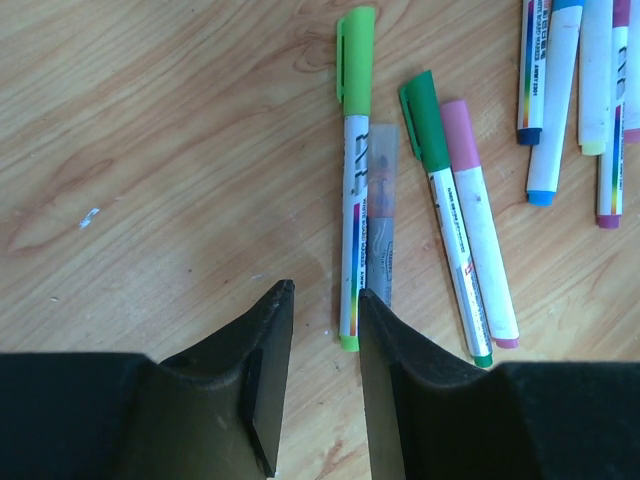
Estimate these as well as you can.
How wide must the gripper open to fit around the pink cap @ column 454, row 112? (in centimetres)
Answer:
approximately 1.2cm
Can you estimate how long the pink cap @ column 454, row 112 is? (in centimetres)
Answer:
approximately 3.0cm
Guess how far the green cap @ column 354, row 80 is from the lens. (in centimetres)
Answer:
approximately 15.6cm
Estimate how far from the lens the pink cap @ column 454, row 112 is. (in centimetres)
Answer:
approximately 16.9cm
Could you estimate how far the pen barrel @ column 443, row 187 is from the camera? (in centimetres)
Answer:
approximately 17.2cm
